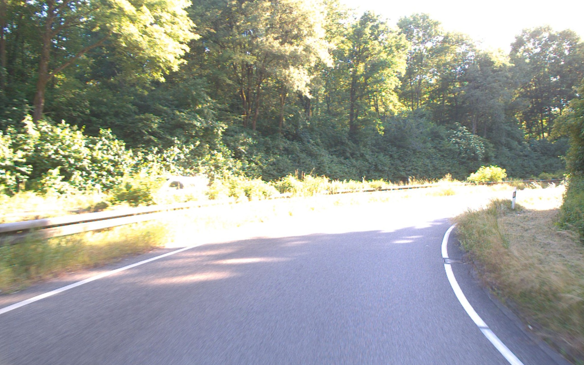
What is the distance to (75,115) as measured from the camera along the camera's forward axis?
93.6ft

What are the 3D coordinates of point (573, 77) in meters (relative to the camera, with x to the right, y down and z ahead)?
(40.68, -14.47, 73.91)

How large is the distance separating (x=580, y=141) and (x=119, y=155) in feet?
78.4

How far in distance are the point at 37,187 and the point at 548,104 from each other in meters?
72.0

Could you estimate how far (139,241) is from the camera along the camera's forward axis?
993cm

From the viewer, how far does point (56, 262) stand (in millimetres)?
7440

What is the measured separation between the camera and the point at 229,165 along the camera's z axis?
3544 cm

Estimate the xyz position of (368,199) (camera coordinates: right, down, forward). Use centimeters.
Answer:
(393, 81, 2659)

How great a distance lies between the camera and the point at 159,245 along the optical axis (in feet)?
33.7

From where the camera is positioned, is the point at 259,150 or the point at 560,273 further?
the point at 259,150

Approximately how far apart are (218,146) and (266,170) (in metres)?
5.71

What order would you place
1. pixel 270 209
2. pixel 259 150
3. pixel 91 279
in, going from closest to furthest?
1. pixel 91 279
2. pixel 270 209
3. pixel 259 150

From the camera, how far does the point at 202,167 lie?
32567 mm

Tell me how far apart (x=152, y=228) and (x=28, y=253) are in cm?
353

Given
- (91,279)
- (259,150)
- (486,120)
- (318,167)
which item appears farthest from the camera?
(486,120)

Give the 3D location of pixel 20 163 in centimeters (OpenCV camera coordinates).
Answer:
(-1242, -81, 2387)

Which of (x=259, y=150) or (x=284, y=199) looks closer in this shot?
(x=284, y=199)

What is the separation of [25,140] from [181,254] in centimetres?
1853

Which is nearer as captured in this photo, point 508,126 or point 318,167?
point 318,167

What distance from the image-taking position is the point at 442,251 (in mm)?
11288

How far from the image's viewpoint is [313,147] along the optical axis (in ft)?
149

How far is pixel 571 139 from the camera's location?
2665 centimetres

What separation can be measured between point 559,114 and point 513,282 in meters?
22.0
